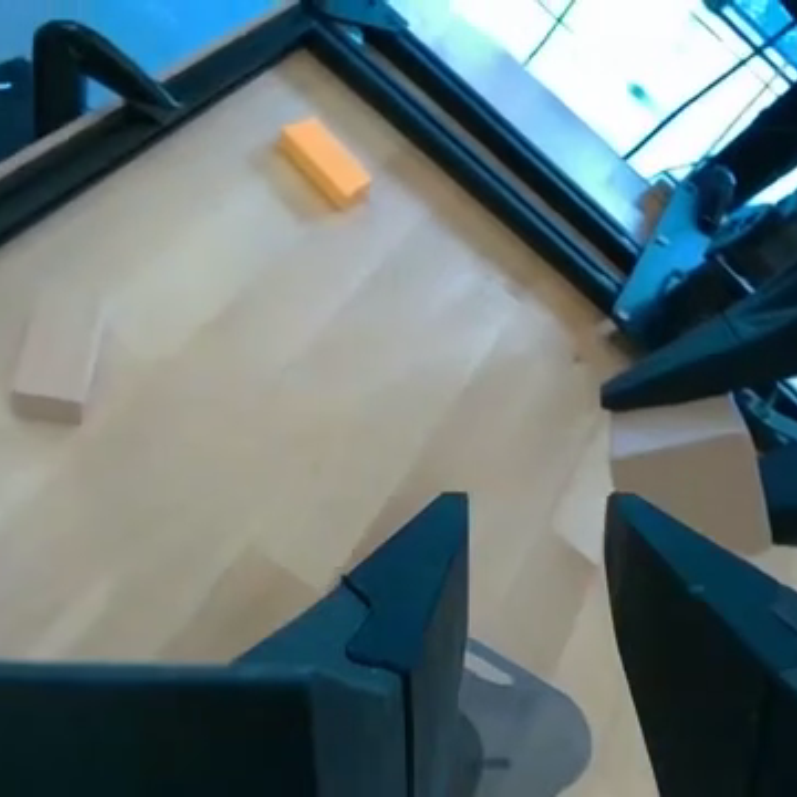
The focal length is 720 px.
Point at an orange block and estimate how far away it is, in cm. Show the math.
Position in the image: (324, 160)
Opposite edges: (287, 124), (360, 198)
Span in the image = √((360 − 287)² + (198 − 124)²) = 104 px
True span ≈ 6.9 cm
Distance from the camera = focal length × true span / span in the image = 720 × 6.9 / 104 = 47.8 cm
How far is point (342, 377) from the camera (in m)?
0.441
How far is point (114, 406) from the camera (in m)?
0.367
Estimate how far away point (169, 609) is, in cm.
34.4
